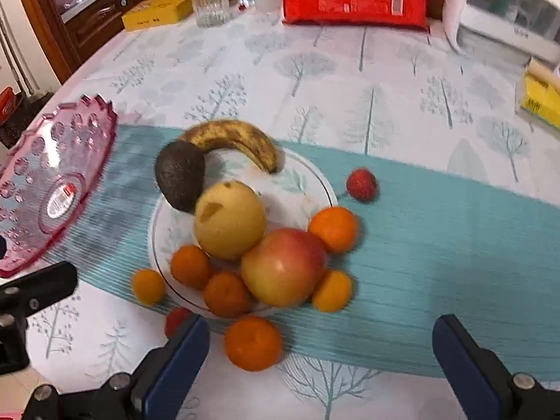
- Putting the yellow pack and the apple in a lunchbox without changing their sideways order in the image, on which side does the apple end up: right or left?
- Left
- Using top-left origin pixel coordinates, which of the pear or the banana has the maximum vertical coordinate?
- The pear
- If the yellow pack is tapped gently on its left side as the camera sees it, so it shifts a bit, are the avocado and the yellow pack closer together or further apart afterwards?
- Further apart
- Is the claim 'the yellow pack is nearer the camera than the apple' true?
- No
